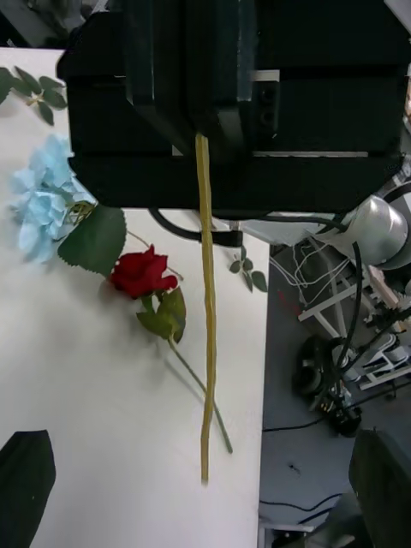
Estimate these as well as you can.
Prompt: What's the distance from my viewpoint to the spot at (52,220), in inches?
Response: about 14.1 in

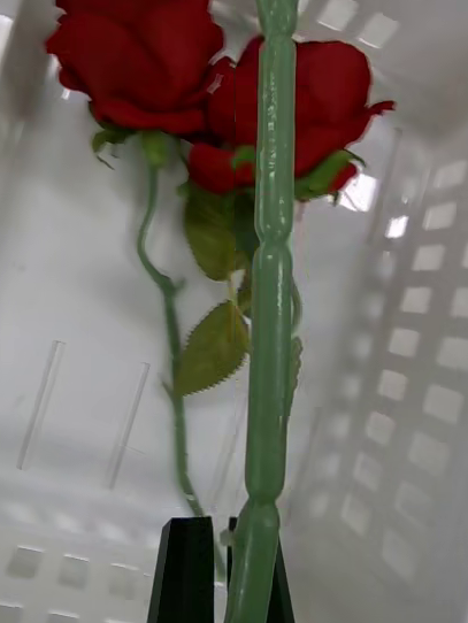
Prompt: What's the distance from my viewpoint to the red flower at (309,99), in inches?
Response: about 7.2 in

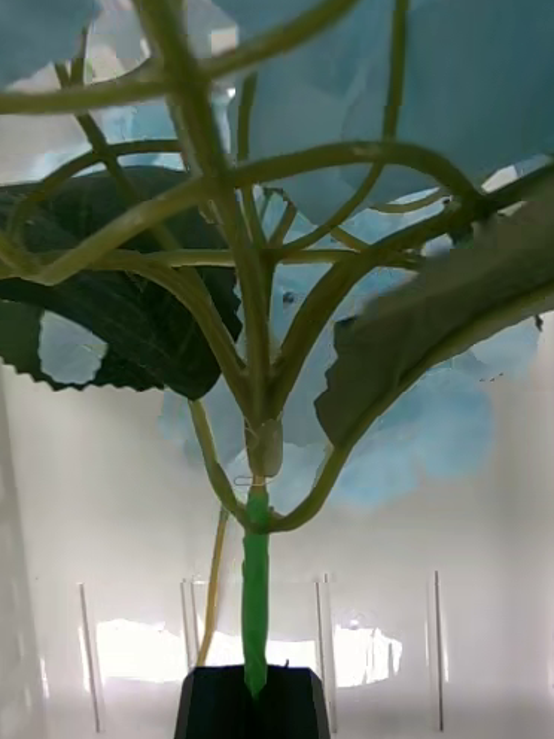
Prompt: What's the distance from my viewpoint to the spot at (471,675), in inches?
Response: about 9.9 in

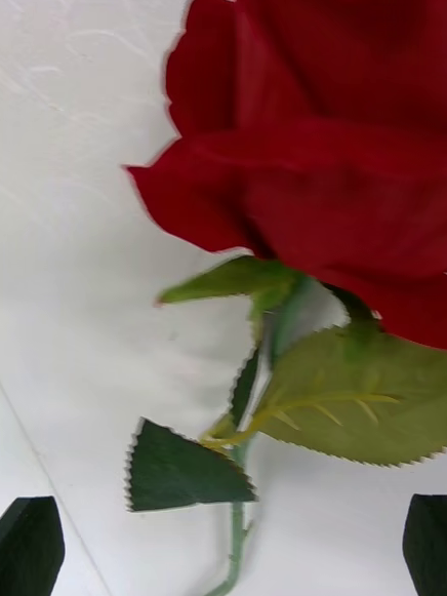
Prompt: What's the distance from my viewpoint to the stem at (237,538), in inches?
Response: about 6.9 in

